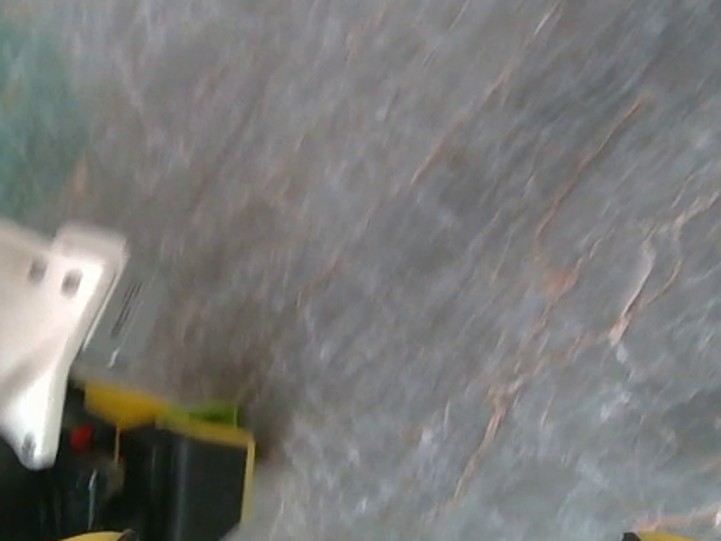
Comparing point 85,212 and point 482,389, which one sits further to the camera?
point 85,212

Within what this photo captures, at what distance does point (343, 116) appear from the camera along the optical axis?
29.1 centimetres

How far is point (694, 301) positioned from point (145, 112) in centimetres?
28.6

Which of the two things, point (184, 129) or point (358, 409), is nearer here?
point (358, 409)

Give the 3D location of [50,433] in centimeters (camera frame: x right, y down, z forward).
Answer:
(-9.8, 5.1, 20.7)

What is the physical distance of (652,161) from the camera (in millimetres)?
220

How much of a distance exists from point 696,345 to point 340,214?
0.149 meters

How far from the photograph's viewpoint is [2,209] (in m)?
0.432

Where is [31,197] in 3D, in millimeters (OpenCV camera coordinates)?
(-203, -45, 415)

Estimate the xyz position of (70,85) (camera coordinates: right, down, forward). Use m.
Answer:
(-0.171, -0.109, 0.401)

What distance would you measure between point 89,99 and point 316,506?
0.266 meters

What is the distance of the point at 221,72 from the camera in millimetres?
333

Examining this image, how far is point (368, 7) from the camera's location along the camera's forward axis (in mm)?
288

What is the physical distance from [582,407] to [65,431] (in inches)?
6.94

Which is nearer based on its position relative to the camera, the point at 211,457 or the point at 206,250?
the point at 211,457

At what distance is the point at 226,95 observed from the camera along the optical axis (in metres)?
0.330

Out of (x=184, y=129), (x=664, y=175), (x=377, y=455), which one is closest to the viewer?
(x=664, y=175)

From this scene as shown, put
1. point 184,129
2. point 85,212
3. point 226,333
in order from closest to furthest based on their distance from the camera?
point 226,333, point 184,129, point 85,212

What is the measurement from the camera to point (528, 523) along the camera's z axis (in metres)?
0.232

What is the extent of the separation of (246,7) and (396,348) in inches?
7.18

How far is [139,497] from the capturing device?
0.230 meters

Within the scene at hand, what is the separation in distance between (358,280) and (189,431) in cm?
9.1

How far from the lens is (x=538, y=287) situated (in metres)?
0.238
